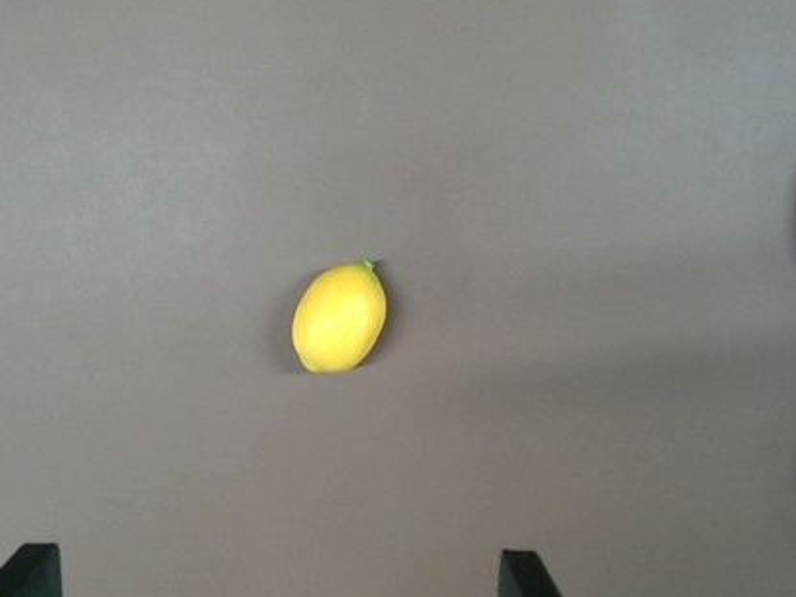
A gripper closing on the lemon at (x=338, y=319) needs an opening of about 7 cm.
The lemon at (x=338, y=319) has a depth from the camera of 54 cm.
